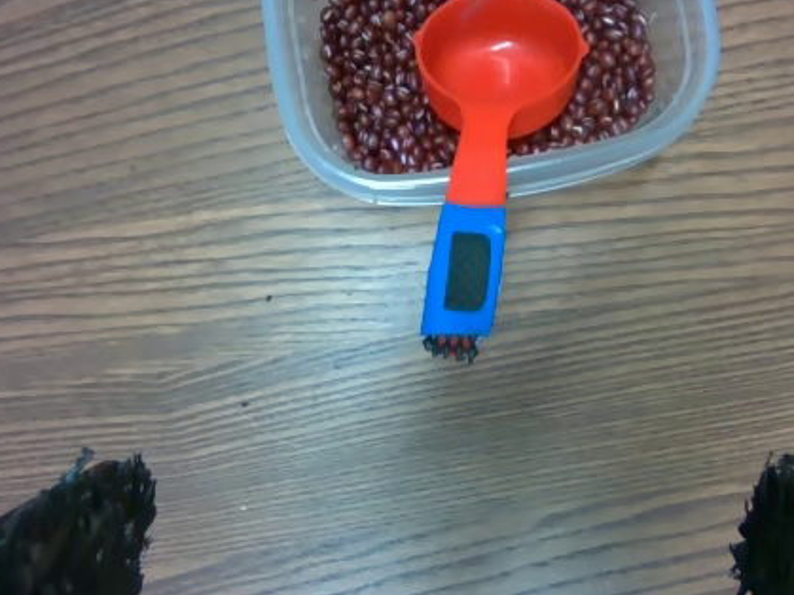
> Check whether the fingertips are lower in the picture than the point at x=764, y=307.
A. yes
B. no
A.
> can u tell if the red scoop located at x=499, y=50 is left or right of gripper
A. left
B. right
B.
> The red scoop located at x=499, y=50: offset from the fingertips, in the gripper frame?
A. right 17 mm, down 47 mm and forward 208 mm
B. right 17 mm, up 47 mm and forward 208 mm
B.
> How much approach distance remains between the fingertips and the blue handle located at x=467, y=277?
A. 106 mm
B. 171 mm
A.
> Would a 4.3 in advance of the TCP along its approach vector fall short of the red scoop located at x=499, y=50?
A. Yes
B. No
A.
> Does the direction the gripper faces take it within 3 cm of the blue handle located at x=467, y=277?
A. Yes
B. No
A.
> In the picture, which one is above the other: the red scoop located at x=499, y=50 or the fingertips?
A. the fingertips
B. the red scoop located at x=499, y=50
B.
